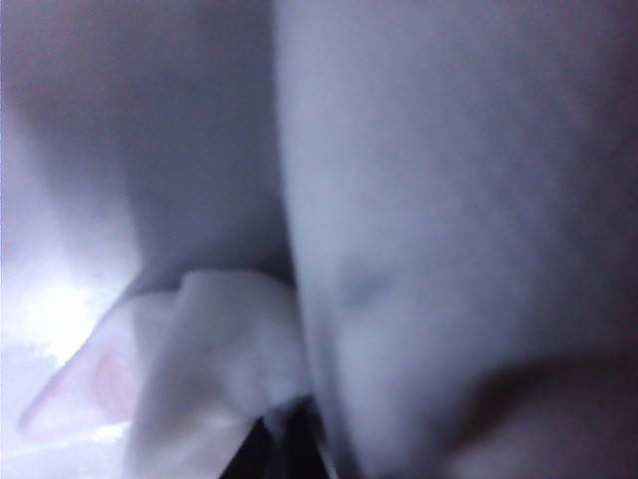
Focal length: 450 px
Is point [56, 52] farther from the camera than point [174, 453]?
nope
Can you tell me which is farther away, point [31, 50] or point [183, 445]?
point [183, 445]
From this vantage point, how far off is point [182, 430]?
105 millimetres
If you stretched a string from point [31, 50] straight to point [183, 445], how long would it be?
85 millimetres
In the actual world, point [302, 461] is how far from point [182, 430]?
39 millimetres
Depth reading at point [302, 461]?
78 millimetres
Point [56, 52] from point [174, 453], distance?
86 millimetres
